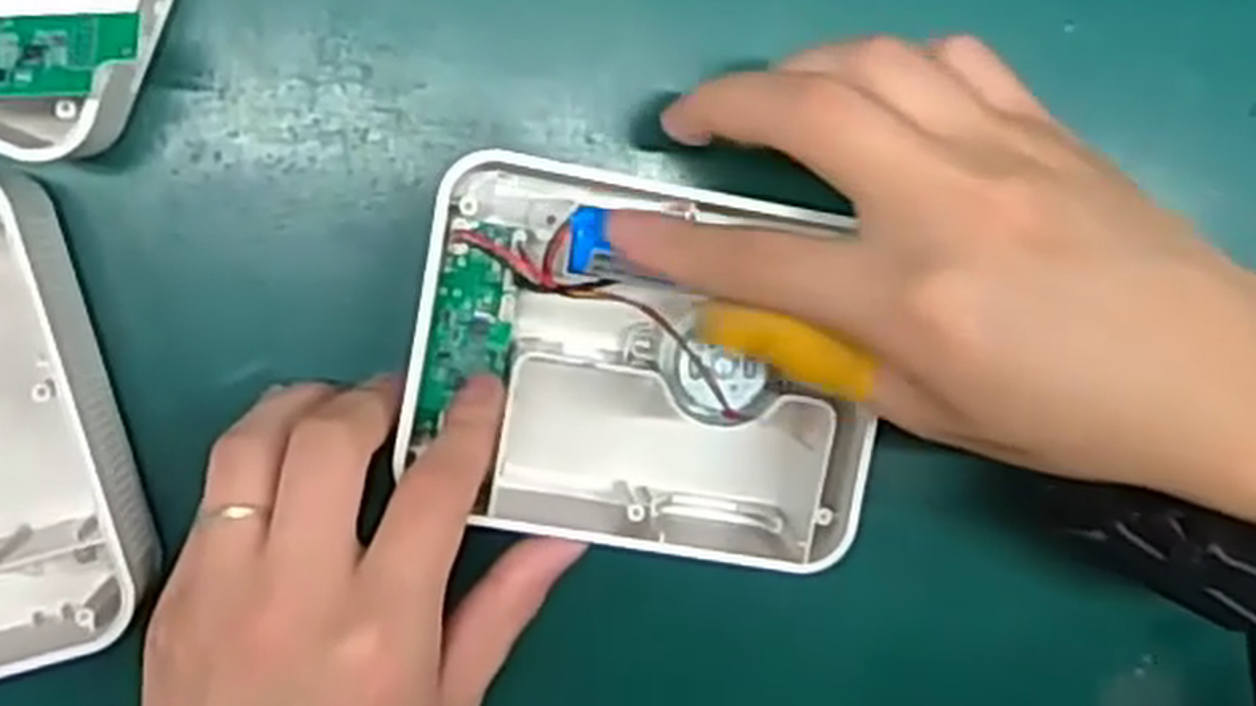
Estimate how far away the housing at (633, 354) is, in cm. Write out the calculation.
Edge pixels: (410, 348), (877, 426)
Physical size ≈ 13.3 cm
Apparent size = √((877 − 410)² + (426 − 348)²) = 473 px
Focal length ≈ 1270 px
Distance from the camera = focal length × physical size / apparent size = 1270 × 13.3 / 473 = 35.7 cm
